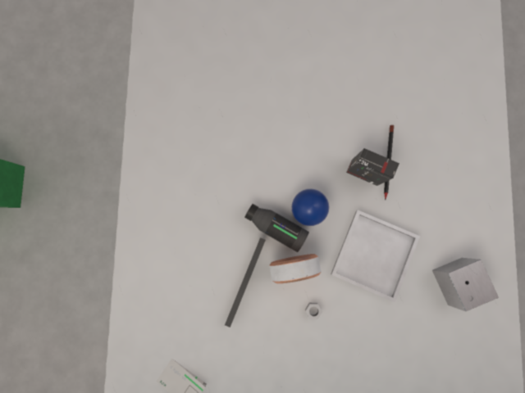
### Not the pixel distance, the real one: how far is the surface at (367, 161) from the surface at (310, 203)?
11.5 centimetres

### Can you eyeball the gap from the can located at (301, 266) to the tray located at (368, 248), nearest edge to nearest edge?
3.2 centimetres

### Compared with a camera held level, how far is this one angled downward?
83 deg

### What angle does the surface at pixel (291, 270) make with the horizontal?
12 deg

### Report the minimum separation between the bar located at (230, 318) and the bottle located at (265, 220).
0.9 centimetres

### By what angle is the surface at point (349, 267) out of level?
0 deg

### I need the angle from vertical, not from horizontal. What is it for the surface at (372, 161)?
90 deg

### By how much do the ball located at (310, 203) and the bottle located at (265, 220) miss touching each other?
0.6 centimetres

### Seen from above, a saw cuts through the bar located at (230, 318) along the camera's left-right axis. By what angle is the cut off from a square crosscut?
26 deg

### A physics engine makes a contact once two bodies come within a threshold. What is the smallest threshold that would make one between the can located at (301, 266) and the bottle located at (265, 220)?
0.7 centimetres

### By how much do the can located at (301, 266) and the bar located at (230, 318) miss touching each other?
2.6 centimetres

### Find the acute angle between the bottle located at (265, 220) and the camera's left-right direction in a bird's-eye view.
30 deg

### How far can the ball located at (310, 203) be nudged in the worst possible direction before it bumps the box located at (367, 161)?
6.7 centimetres

